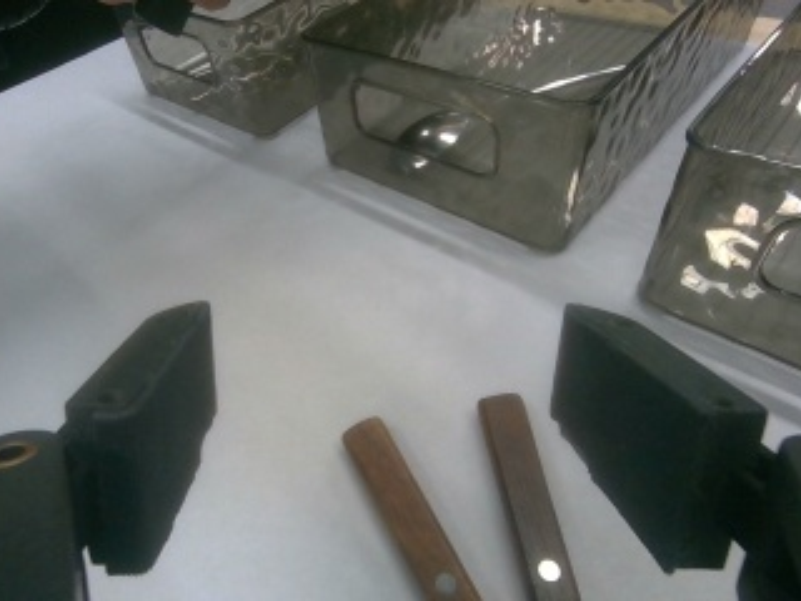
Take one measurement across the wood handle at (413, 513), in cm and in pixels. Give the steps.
True span ≈ 1.4 cm
Edges: (388, 527), (427, 506)
Span in the image = √((427 - 388)² + (527 - 506)²) = 44 px
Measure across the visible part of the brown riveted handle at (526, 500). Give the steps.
True span ≈ 1.4 cm
Edges: (506, 506), (549, 494)
Span in the image = √((549 - 506)² + (506 - 494)²) = 45 px
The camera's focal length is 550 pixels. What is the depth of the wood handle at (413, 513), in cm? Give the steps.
Distance = focal length × true span / span in the image = 550 × 1.4 / 44 = 17.5 cm
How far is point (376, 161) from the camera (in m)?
0.295
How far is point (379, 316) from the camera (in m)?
0.243
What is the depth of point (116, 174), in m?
0.357
